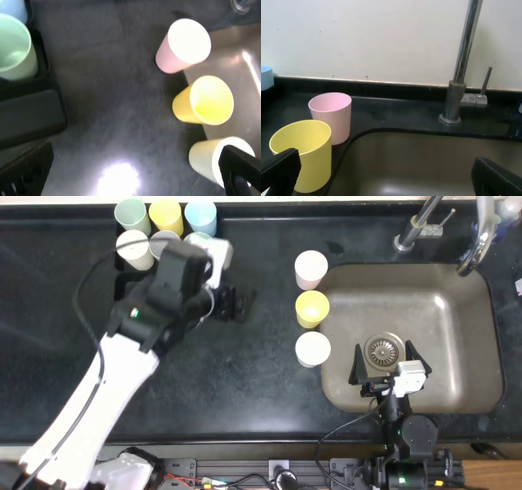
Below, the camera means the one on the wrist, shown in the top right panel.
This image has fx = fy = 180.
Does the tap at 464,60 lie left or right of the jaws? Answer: In the photo, the tap at 464,60 is found to the right of the gripper.
